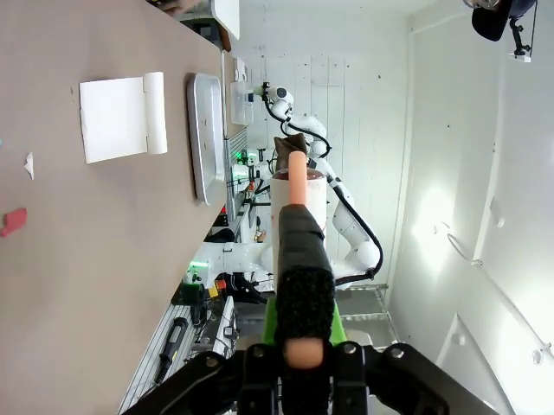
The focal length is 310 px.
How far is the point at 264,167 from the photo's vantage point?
8.254ft

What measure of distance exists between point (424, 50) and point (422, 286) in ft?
8.90

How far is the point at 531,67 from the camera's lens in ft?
4.64

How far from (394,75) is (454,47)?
1198mm

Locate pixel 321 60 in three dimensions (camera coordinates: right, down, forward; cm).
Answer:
(55.3, -187.0, 355.4)

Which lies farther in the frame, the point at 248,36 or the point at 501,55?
the point at 248,36

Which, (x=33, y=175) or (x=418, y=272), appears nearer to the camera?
(x=33, y=175)

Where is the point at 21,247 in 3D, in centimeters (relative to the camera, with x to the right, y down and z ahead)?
(-24.2, 3.4, 22.6)

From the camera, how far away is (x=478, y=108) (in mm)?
2146

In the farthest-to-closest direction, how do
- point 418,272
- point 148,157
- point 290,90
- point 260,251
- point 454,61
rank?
point 290,90 > point 418,272 > point 454,61 > point 260,251 > point 148,157

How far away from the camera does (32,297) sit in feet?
0.77

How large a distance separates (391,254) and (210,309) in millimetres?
3407

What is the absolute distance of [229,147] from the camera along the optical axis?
2.14 m

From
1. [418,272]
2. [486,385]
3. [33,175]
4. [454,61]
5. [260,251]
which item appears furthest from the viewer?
[418,272]

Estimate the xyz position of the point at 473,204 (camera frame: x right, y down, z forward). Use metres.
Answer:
(1.664, -0.066, 2.298)

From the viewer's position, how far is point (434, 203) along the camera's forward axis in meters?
3.06

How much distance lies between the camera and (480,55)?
6.468 feet

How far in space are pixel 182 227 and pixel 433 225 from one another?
3.02m

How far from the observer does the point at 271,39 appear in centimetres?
352.2

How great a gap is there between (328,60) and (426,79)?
1217 mm

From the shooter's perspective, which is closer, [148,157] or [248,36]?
[148,157]

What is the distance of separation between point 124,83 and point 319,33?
3.81m

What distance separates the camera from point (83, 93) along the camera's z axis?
1.021 feet
